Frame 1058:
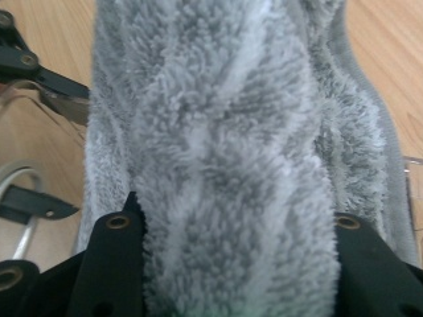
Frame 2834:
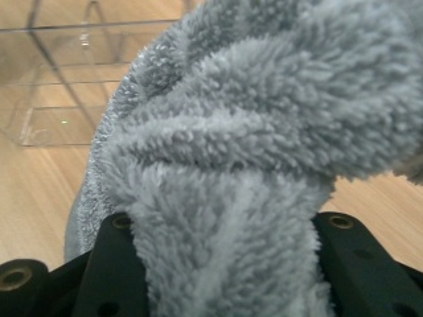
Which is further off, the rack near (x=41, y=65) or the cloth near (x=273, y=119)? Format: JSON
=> {"estimate": "rack"}
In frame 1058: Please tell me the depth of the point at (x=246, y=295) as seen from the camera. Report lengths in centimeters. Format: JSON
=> {"estimate_cm": 5.9}
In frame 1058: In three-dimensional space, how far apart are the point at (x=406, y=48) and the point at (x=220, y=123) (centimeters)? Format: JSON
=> {"estimate_cm": 31.2}
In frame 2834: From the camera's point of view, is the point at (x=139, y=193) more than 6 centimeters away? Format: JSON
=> {"estimate": true}
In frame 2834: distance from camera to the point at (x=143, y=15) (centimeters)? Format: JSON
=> {"estimate_cm": 32.6}
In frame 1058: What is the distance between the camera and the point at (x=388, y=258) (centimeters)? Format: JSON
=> {"estimate_cm": 6.6}
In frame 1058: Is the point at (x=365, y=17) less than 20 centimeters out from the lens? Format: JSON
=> {"estimate": false}
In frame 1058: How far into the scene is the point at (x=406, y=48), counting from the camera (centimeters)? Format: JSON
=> {"estimate_cm": 29.4}
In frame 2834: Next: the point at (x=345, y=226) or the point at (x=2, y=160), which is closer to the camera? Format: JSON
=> {"estimate": "point at (x=345, y=226)"}
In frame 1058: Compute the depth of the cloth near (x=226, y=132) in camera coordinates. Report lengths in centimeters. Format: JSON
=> {"estimate_cm": 6.5}
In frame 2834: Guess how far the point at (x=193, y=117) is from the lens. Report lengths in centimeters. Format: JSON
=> {"estimate_cm": 7.0}
